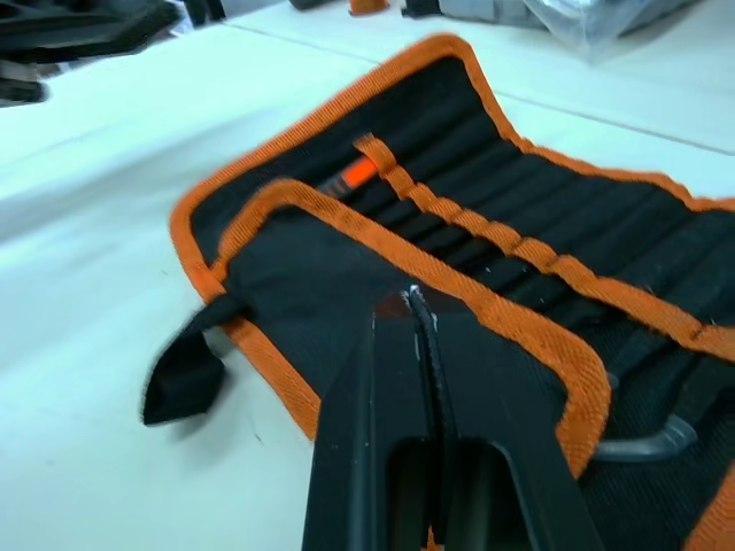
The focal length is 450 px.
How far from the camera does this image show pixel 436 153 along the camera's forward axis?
0.213 m

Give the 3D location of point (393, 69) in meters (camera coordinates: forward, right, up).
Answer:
(0.214, 0.011, 0.095)

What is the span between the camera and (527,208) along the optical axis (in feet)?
0.579

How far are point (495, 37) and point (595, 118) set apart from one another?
0.176m

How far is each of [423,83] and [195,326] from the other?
154 mm

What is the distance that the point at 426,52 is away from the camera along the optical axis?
21.7 centimetres

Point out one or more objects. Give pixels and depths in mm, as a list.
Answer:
- small black strap [183,372]: 139 mm

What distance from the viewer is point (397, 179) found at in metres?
0.205

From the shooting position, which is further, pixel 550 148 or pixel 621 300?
pixel 550 148

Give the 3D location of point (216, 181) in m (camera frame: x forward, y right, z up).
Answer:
(0.205, -0.069, 0.040)

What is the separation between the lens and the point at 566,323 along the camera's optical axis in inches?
5.23

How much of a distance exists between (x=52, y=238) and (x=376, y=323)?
0.236 meters

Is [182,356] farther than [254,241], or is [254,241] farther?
[254,241]

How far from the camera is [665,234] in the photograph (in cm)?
15.7

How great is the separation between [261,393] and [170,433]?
28 mm

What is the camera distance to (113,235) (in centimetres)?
22.7

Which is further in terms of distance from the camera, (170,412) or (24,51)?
(24,51)

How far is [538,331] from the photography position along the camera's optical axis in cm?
12.6
